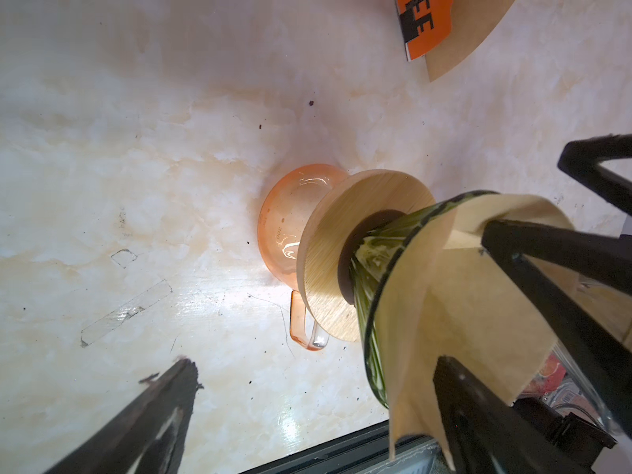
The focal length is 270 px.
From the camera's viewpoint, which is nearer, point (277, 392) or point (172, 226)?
point (172, 226)

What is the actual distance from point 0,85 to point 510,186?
48.0 cm

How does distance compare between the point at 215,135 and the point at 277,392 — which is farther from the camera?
the point at 277,392

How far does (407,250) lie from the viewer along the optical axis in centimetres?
9.0

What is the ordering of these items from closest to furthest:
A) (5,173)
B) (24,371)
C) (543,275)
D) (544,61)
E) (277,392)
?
1. (543,275)
2. (5,173)
3. (24,371)
4. (277,392)
5. (544,61)

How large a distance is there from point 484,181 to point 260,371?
0.328 metres

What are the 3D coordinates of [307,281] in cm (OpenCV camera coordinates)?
(-0.5, 2.1, 14.0)

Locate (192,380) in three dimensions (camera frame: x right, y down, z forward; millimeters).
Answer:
(-44, 48, 97)

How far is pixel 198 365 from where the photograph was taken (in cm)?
23.6

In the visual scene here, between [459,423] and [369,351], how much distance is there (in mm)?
32

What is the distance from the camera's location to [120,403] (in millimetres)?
216

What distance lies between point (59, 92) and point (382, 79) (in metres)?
0.236

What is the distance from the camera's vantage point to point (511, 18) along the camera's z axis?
279mm

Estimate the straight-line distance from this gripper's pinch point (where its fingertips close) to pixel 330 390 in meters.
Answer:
0.243

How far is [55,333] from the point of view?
18.6 centimetres

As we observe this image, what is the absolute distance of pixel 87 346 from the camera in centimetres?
19.6

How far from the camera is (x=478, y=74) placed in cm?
28.0

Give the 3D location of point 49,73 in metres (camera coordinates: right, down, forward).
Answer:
(-0.156, -0.089, 0.149)

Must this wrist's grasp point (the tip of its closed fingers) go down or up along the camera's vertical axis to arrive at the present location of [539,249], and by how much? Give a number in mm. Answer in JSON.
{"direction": "up", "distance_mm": 43}

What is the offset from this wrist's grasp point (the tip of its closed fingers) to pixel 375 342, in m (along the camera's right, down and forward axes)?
(0.022, -0.013, -0.003)

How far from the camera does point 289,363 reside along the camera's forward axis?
27.6 centimetres

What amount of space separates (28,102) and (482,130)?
394 millimetres

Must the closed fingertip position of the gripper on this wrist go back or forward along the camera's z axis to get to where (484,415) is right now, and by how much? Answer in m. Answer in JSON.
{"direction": "back", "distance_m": 0.024}

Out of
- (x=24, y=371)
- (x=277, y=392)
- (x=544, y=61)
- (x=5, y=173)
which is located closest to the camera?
(x=5, y=173)

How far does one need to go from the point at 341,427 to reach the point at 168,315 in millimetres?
249

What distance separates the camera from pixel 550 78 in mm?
329
